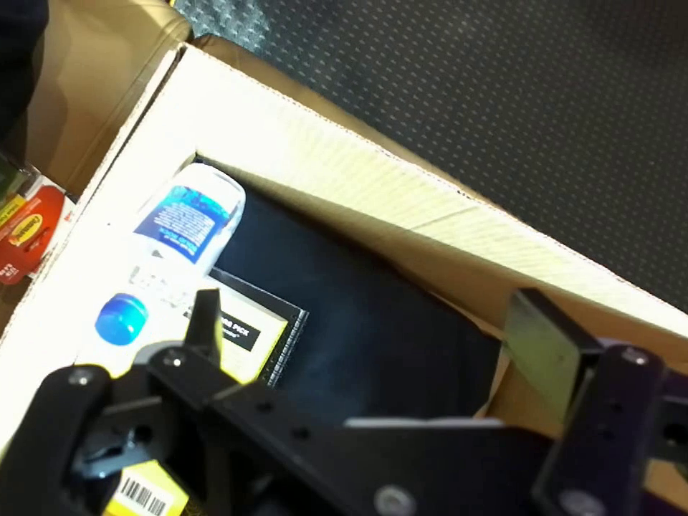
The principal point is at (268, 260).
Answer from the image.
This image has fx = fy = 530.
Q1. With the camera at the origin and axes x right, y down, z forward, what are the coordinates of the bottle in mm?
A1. [-57, -31, 386]

